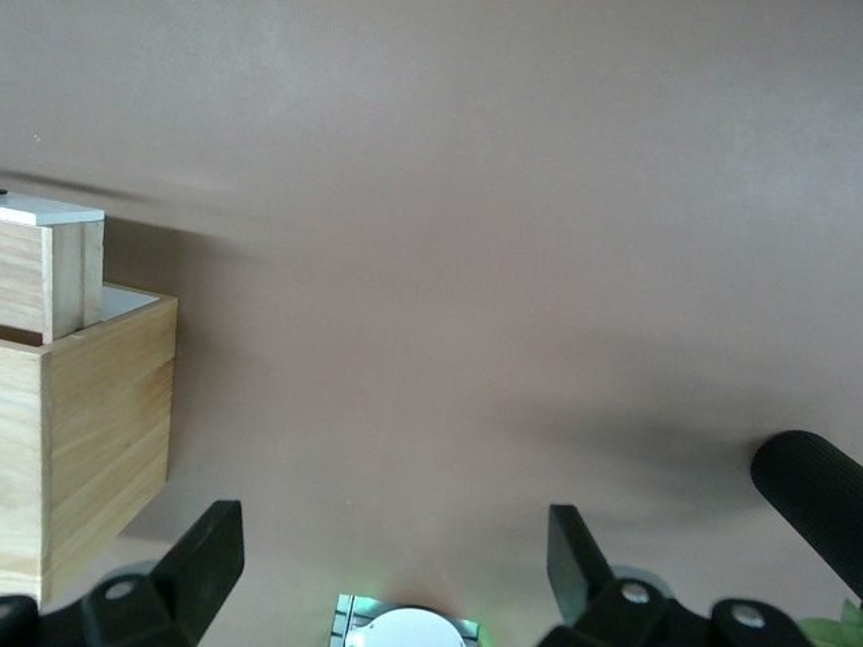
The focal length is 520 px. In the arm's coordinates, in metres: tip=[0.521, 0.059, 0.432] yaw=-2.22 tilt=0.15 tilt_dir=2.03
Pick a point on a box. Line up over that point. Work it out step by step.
Box: pixel (85, 396)
Going straight down, the gripper lands at: (446, 284)
Error right in the picture ≈ -0.324 m
Error up in the picture ≈ -0.076 m
Picture right, in the arm's axes = (cos(yaw), sin(yaw)) = (cos(-2.22), sin(-2.22)) = (-0.605, -0.797)
Picture up, in the arm's axes = (-sin(yaw), cos(yaw)) = (0.797, -0.605)
Move = error right × picture right + error up × picture up = -0.324 × (-0.605, -0.797) + (-0.076) × (0.797, -0.605) = (0.135, 0.304) m
Goal = tip + move = (0.521, 0.059) + (0.135, 0.304) = (0.656, 0.363) m
Length of the move = √(0.135² + 0.304²) = 0.333 m
Lined up before moving (within 0.02 m)? 0.333 ≥ 0.02, so no
